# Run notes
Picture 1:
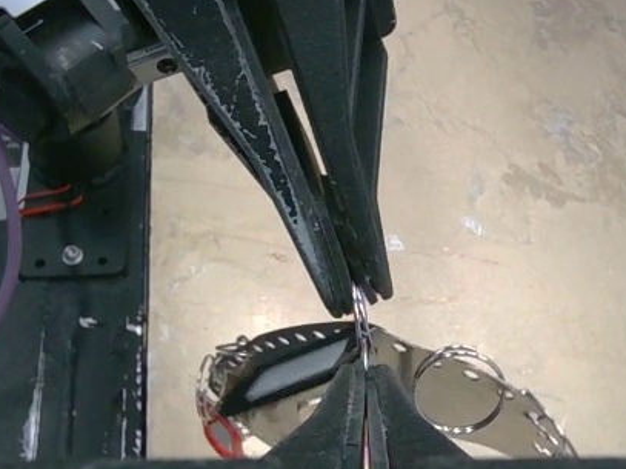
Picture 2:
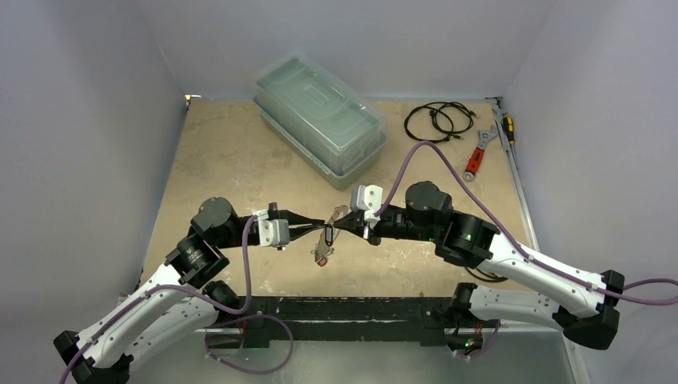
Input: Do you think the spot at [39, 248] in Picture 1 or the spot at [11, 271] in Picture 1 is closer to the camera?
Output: The spot at [11, 271] in Picture 1 is the nearer one.
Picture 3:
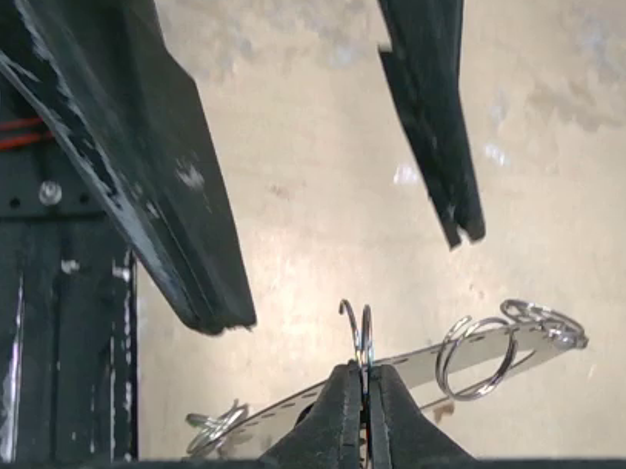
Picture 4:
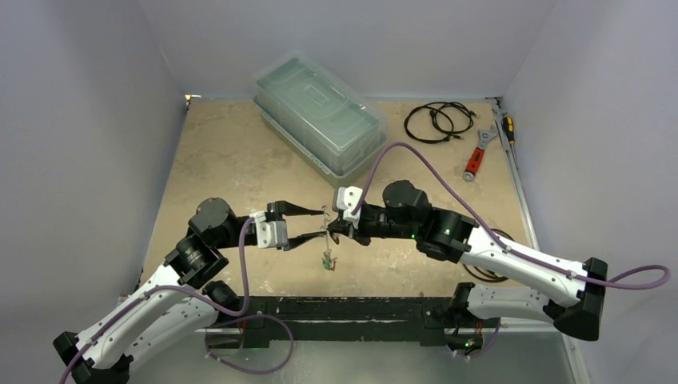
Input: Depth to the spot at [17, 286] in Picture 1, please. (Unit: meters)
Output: Looks like 0.462m.
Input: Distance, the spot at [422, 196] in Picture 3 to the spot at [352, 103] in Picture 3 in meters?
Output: Close to 0.087m.
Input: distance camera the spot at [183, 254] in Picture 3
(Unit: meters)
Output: Its depth is about 0.104m.
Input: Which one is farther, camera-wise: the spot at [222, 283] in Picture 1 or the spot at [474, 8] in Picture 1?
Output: The spot at [474, 8] in Picture 1.
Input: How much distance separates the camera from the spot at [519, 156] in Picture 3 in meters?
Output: Maybe 0.476m.
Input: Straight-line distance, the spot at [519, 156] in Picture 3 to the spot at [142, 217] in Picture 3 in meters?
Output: ~0.417m
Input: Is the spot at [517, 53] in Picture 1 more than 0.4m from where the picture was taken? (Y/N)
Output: Y
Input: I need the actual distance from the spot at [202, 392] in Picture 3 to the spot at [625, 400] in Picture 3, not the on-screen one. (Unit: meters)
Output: roughly 0.261m
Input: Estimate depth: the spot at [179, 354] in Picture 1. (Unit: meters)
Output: The depth is 0.453m.
